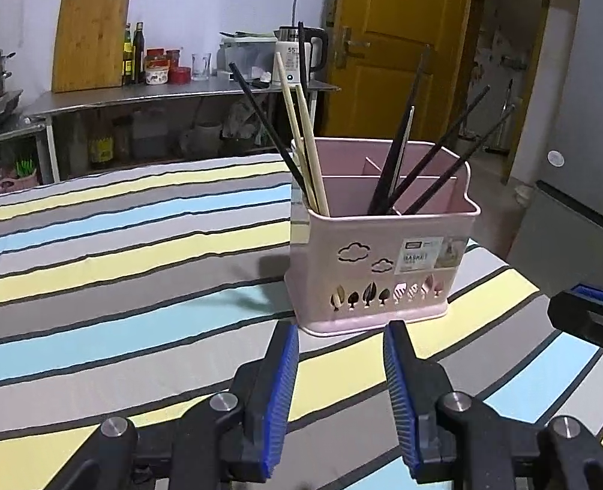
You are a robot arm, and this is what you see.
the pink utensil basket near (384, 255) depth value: 27.9 centimeters
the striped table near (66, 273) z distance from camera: 33.9 centimeters
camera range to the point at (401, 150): 28.0 centimeters
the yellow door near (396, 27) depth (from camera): 147.6 centimeters
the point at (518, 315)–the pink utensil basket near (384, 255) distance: 17.7 centimeters
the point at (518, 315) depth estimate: 32.8 centimeters
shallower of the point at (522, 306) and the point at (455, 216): The point at (455, 216)
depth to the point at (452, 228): 27.9 centimeters
